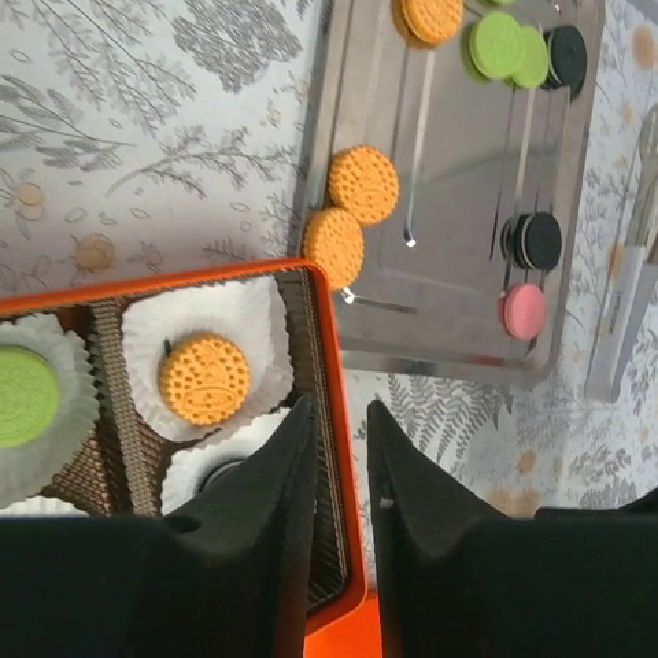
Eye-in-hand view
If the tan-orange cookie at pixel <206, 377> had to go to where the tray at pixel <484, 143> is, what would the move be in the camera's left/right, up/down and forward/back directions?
right 17.6 cm, up 16.6 cm, forward 12.7 cm

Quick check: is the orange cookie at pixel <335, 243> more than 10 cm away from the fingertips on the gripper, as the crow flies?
yes

